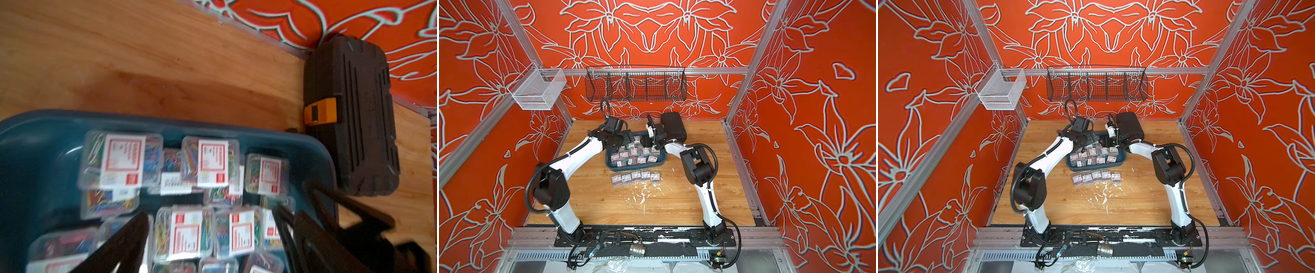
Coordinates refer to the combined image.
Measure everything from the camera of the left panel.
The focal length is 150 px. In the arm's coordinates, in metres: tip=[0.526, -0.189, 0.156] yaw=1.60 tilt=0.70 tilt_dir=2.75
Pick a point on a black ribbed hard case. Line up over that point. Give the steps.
Black ribbed hard case: at (354, 118)
Where the gripper would land: (194, 188)
Gap right in the image ≈ 0.240 m
Gap up in the image ≈ 0.092 m
Image right, in the arm's axes = (cos(yaw), sin(yaw)) = (cos(1.60), sin(1.60)) = (-0.029, 1.000)
Image up, in the arm's axes = (-sin(yaw), cos(yaw)) = (-1.000, -0.029)
Move = gap right × image right + gap up × image up = 0.240 × (-0.029, 1.000) + 0.092 × (-1.000, -0.029) = (-0.099, 0.237) m
Goal = tip + move = (0.526, -0.189) + (-0.099, 0.237) = (0.427, 0.048) m
Length of the move = √((-0.099)² + 0.237²) = 0.257 m
Lined up before moving (within 0.02 m)? 0.257 ≥ 0.02, so no
